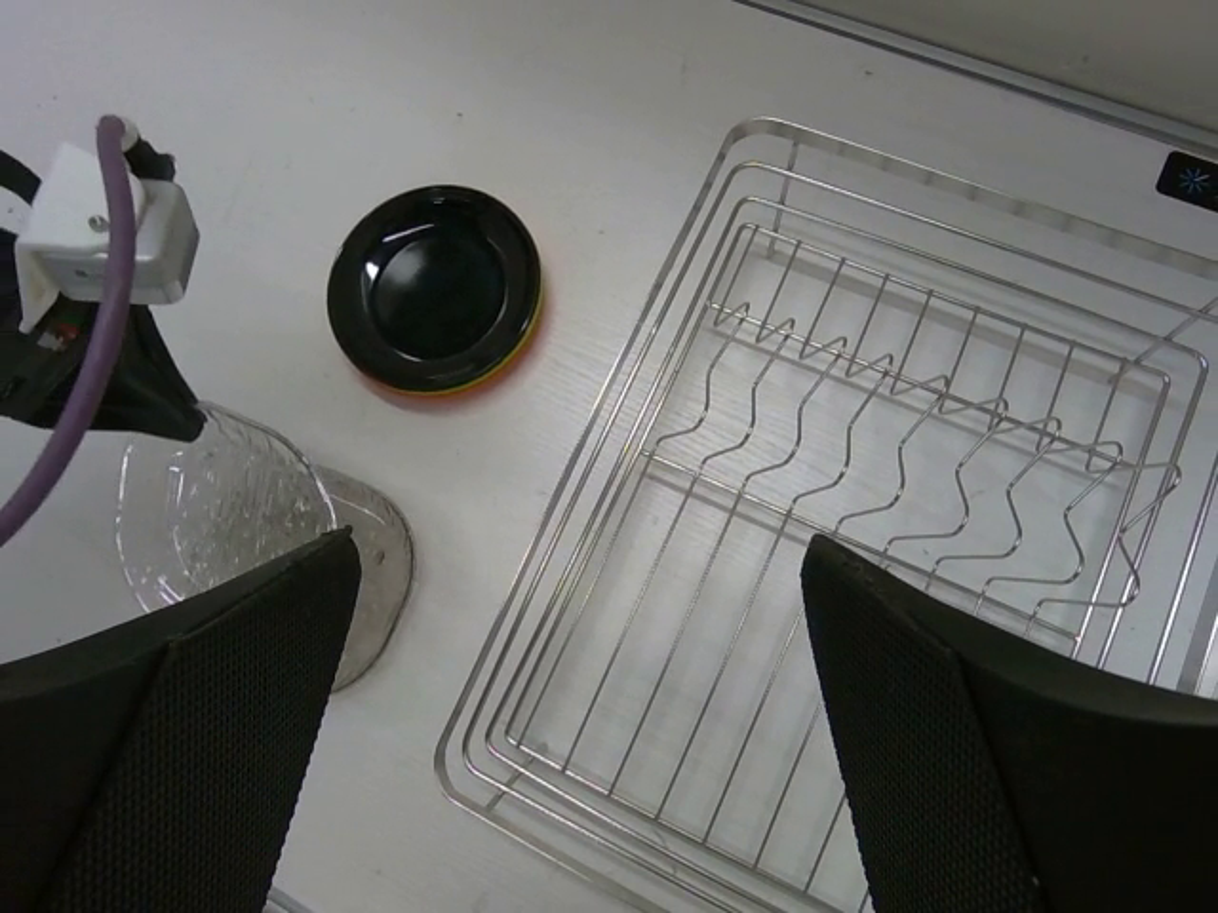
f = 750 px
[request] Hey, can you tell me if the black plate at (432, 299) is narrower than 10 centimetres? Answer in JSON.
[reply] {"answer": false}
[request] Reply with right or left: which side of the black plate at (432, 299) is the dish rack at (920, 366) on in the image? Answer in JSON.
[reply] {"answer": "right"}
